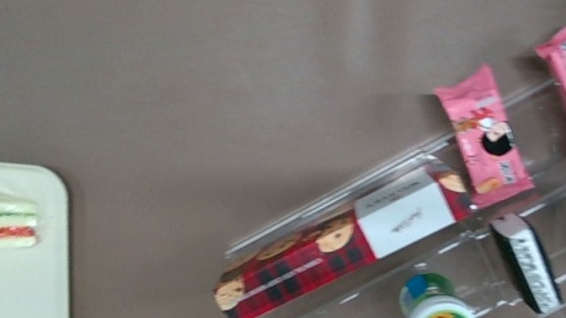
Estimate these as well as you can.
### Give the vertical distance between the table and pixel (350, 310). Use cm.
4.1

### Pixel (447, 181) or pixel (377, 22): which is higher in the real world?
pixel (447, 181)

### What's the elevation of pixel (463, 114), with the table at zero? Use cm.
6.7

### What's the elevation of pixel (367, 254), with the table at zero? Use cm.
11.1

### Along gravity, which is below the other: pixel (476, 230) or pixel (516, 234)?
pixel (476, 230)

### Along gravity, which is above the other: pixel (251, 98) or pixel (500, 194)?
pixel (500, 194)

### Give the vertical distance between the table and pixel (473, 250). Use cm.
3.0

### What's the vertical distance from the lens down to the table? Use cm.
54.2

